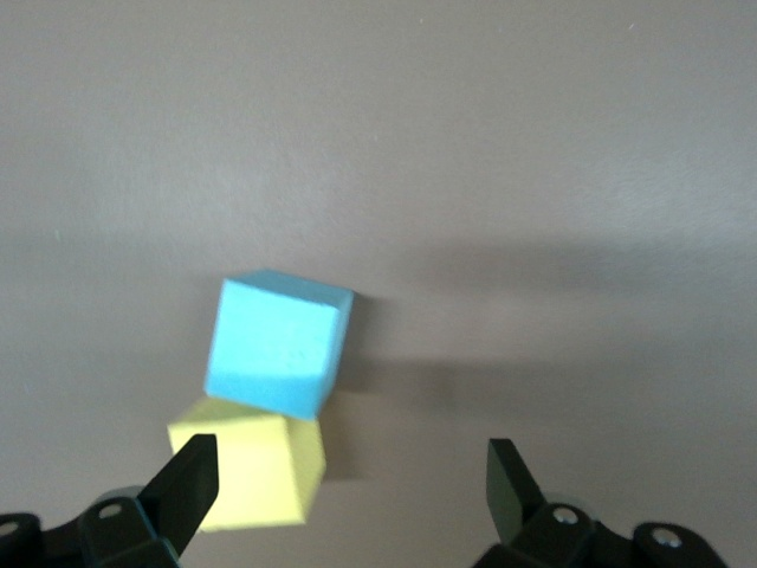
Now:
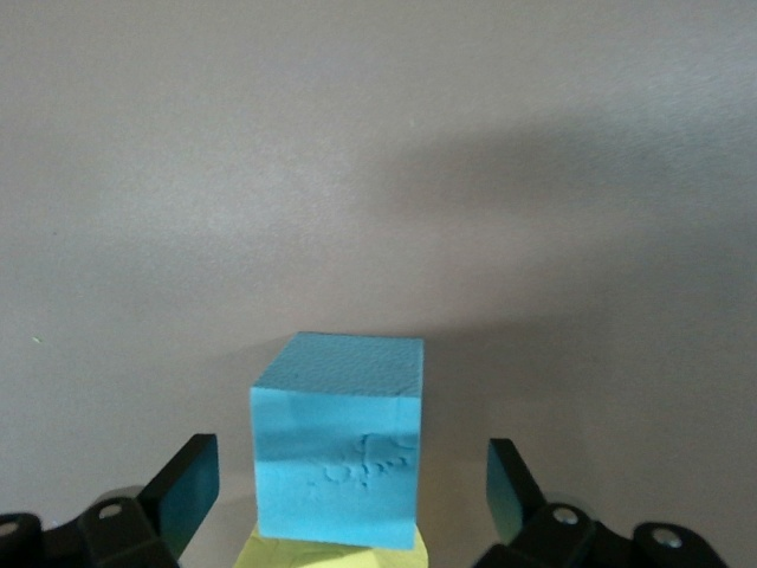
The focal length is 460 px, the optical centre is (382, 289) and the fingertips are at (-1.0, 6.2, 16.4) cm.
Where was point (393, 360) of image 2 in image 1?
[328, 294]
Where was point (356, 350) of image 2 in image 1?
[305, 286]
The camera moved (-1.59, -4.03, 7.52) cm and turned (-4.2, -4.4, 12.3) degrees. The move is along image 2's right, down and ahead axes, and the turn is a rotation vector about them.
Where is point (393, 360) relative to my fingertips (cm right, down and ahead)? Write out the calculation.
In image 1: (328, 294)
Lens distortion: small
Without the rotation = (328, 294) rotated by (4.2, 4.4, -12.3) degrees = (362, 268)
Shift in y = 268 - 360 = -92 px
Pixels from centre = 268 - 289 = -21 px
Depth = (focal length · move down - pixels from centre · move ahead) / shift = (460 · (-4.03) - (-21) · 7.52) / (-92) = (-1853.8 - (-157.92)) / (-92) = -1695.88 / (-92) = 18.4 cm
Right of the camera = (x - centre x) · depth / focal length = (393 - 382) · 18.4 / 460 = 0.4 cm
Down from the camera = (y - centre y) · depth / focal length = (360 - 289) · 18.4 / 460 = 2.8 cm
Offset = (right, down, depth) - fingertips = (0.4, 2.8, 18.4) - (-1.0, 6.2, 16.4) = (1.4, -3.4, 2.0) cm
Between the fingers? no
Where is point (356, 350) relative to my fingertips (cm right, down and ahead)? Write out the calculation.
In image 1: (305, 286)
Lens distortion: small
Without the rotation = (305, 286) rotated by (4.2, 4.4, -12.3) degrees = (338, 265)
Shift in y = 265 - 350 = -85 px
Pixels from centre = 265 - 289 = -24 px
Depth = (focal length · move down - pixels from centre · move ahead) / shift = (460 · (-4.03) - (-24) · 7.52) / (-85) = (-1853.8 - (-180.48)) / (-85) = -1673.32 / (-85) = 19.7 cm
Right of the camera = (x - centre x) · depth / focal length = (356 - 382) · 19.7 / 460 = -1.1 cm
Down from the camera = (y - centre y) · depth / focal length = (350 - 289) · 19.7 / 460 = 2.6 cm
Offset = (right, down, depth) - fingertips = (-1.1, 2.6, 19.7) - (-1.0, 6.2, 16.4) = (-0.1, -3.6, 3.3) cm
Between the fingers? no
